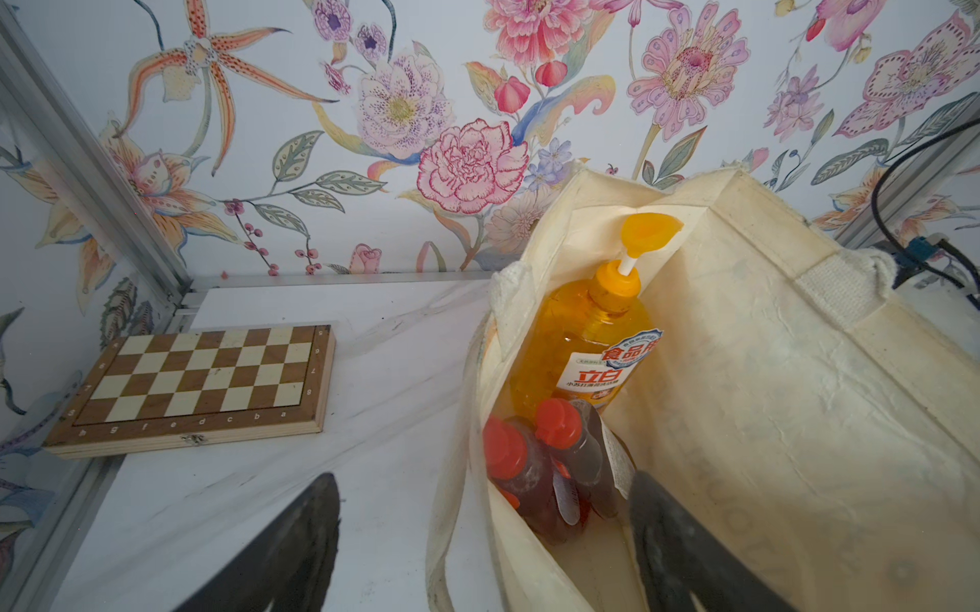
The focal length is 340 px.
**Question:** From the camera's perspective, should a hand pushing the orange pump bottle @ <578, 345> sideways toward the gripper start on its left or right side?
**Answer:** right

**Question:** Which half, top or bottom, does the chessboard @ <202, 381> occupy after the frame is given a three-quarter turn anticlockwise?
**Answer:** top

